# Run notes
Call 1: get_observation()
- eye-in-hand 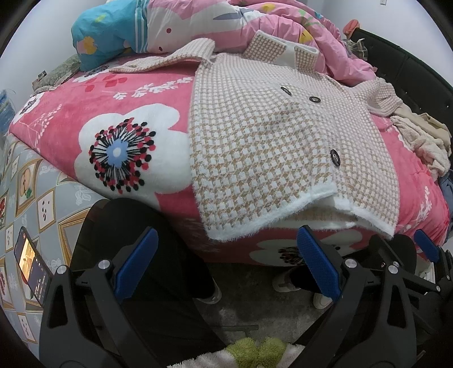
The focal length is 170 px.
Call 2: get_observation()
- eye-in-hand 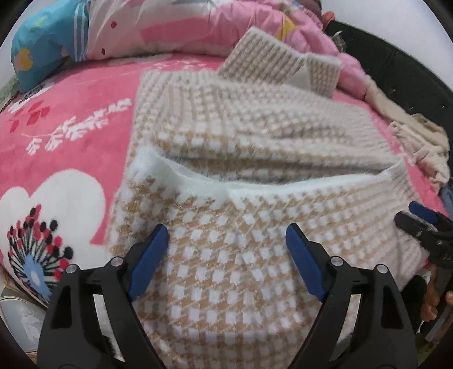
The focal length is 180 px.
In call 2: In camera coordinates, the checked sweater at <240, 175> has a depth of 14.0 centimeters.
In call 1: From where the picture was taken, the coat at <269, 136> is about 23.0 centimeters away.
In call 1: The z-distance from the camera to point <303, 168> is 20.9 centimeters.
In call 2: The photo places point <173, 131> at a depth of 12.8 centimeters.
